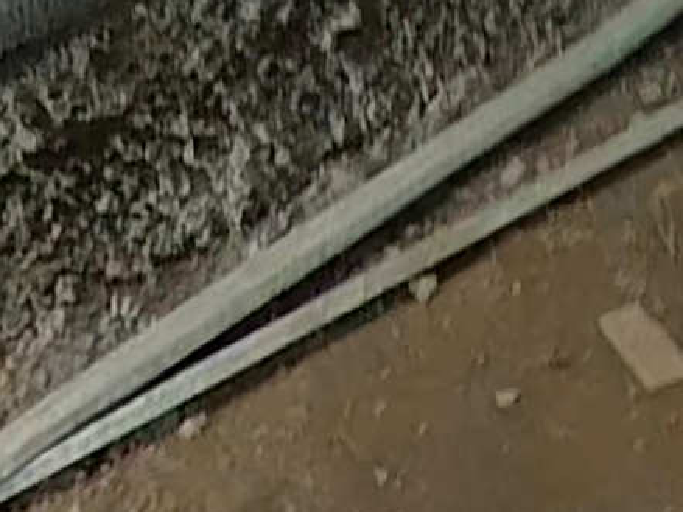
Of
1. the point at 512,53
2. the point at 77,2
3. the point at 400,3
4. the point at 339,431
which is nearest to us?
the point at 77,2

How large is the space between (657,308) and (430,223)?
0.600 feet

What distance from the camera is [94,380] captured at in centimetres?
73.4

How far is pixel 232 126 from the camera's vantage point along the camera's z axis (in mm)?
769

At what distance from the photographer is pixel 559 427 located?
72.0cm

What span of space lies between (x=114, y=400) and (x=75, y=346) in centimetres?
6.6

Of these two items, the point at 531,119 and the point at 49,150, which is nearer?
the point at 49,150

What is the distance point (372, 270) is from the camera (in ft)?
2.64

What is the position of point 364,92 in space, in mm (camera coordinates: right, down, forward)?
(18, -127, 836)

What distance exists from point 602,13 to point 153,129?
1.496 feet

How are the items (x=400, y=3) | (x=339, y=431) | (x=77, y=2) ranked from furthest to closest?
(x=400, y=3), (x=339, y=431), (x=77, y=2)

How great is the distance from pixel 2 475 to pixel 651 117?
0.57 meters

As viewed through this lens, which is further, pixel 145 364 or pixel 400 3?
pixel 400 3

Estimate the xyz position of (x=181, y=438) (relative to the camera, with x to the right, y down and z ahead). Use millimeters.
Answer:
(-107, 121, 752)

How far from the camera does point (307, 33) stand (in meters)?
0.77

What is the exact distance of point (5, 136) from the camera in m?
0.67

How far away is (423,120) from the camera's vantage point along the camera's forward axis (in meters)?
0.88

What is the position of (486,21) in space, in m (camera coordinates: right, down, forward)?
(0.119, -0.193, 0.877)

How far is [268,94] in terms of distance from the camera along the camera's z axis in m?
0.77

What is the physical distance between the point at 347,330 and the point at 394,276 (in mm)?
55

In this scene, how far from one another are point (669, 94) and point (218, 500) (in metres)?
0.53

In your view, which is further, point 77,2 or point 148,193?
point 148,193

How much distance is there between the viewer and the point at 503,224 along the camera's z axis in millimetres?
826
